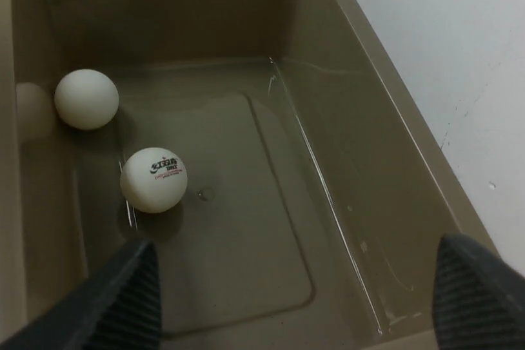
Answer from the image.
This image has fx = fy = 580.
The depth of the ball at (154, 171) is 34 centimetres.
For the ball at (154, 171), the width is 4 centimetres.
